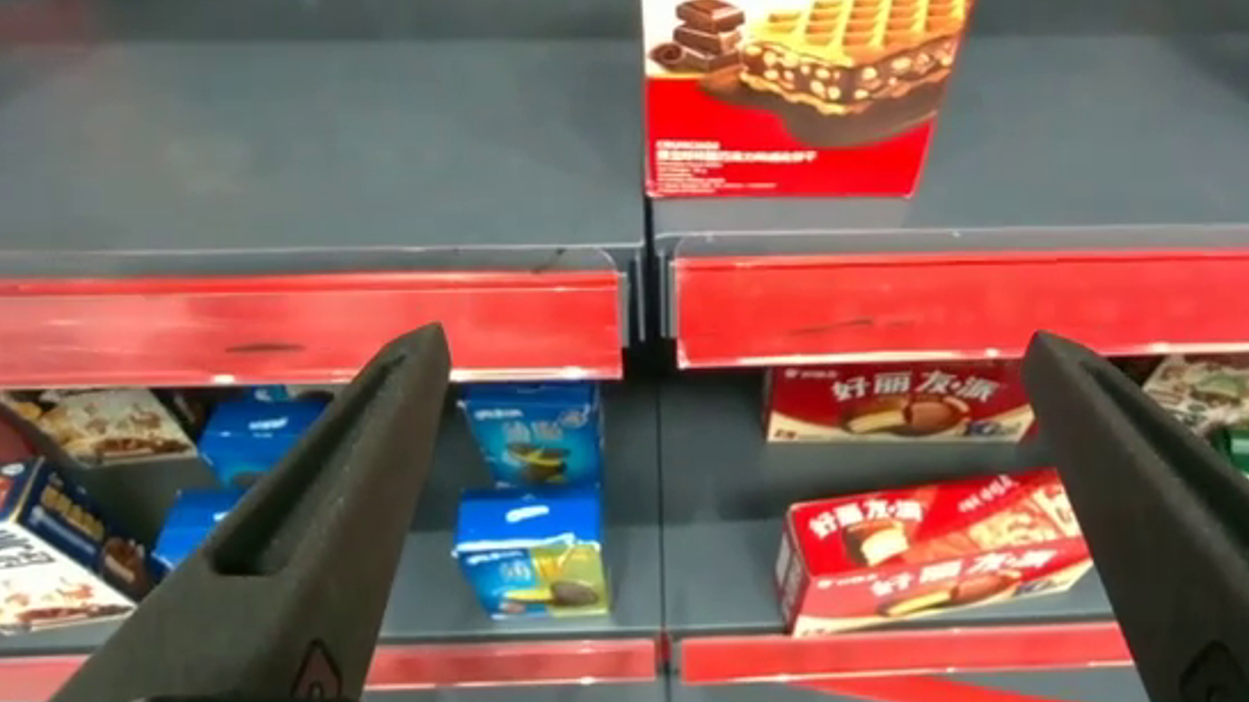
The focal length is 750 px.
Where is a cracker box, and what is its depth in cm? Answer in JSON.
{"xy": [799, 53], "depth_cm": 22.4}
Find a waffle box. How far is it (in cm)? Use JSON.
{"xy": [58, 570], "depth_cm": 52.4}
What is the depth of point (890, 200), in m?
0.27
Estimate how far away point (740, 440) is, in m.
0.70
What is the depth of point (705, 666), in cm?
60.4
